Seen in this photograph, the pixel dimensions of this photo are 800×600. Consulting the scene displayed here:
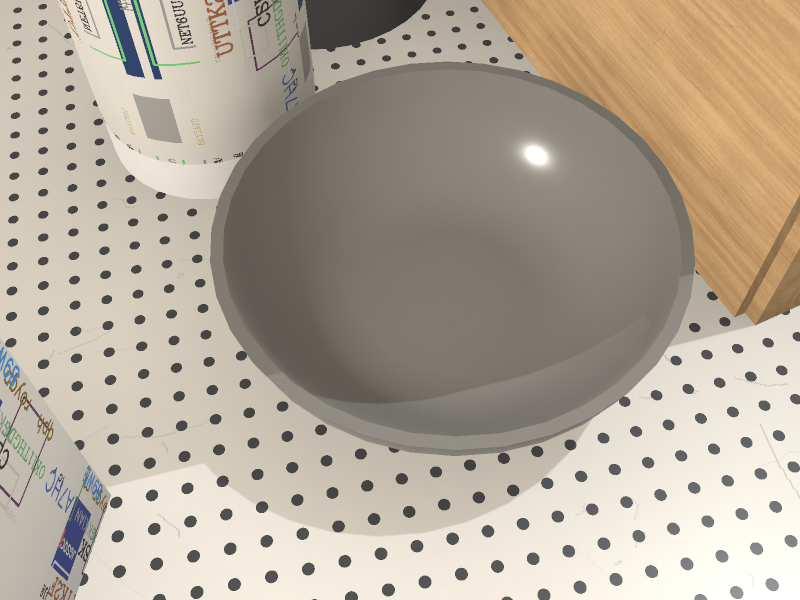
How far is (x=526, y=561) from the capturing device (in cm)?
21.3

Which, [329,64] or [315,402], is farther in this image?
[329,64]

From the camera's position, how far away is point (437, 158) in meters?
0.263

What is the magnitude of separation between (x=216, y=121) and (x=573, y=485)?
129 mm

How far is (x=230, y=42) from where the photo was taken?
0.229 meters

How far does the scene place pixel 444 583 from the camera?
0.689 feet

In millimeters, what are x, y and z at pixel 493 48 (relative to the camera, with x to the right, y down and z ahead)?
(30, -81, 305)

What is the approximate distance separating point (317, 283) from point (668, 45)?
0.347 ft

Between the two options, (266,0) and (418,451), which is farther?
(266,0)

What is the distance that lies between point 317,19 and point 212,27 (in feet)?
0.259

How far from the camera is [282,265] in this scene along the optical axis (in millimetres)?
242

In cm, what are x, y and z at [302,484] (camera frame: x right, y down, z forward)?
(-2.3, 4.4, 22.3)

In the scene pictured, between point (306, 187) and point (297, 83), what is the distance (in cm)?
3.0

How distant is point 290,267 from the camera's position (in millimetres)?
244

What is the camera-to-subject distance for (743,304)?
24.3 cm

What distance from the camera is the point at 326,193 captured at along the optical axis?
25.5 centimetres
